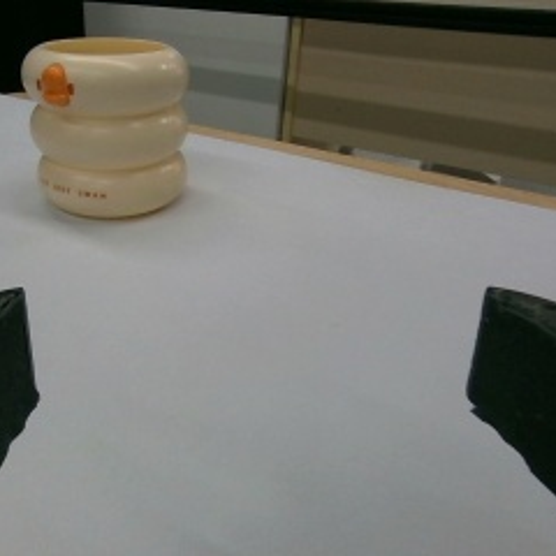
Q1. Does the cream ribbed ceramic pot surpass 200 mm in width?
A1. No.

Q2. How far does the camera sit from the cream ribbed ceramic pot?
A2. 279 mm.

